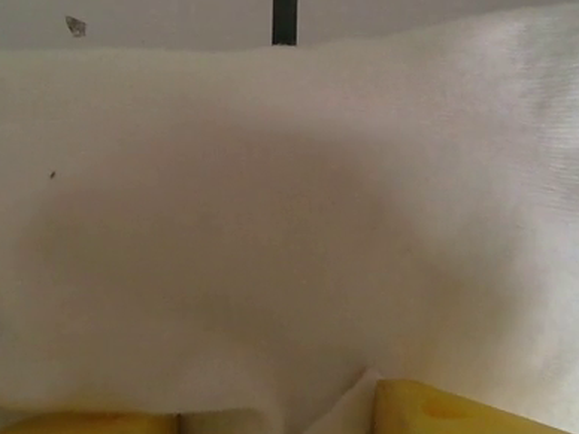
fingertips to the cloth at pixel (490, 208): 5 centimeters
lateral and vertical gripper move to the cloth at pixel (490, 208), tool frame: right: 3 centimeters, up: 3 centimeters
